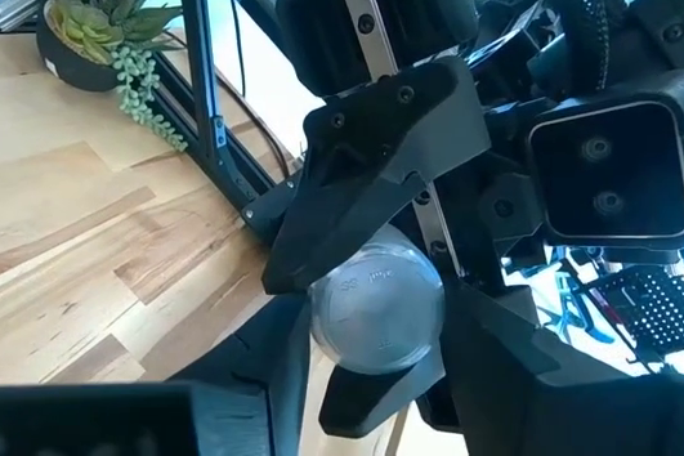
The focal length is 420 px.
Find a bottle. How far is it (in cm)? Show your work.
Pixel: (376, 299)
Opposite edges: (325, 354), (433, 267)
Apparent size = √((433 - 325)² + (354 - 267)²) = 139 px
True size ≈ 3.2 cm
Distance from the camera = focal length × true size / apparent size = 420 × 3.2 / 139 = 9.7 cm
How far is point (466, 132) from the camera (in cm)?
11.9
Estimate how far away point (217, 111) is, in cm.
49.2
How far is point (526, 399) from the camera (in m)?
0.06
